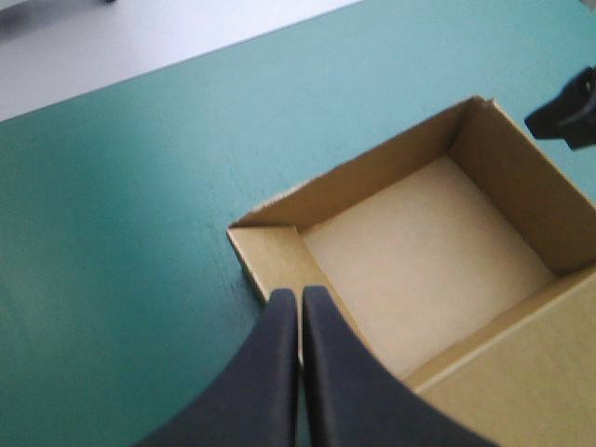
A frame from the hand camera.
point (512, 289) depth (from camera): 48 cm
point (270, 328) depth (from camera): 9 cm
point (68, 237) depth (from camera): 51 cm
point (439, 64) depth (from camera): 63 cm
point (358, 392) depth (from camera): 7 cm
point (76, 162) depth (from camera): 56 cm
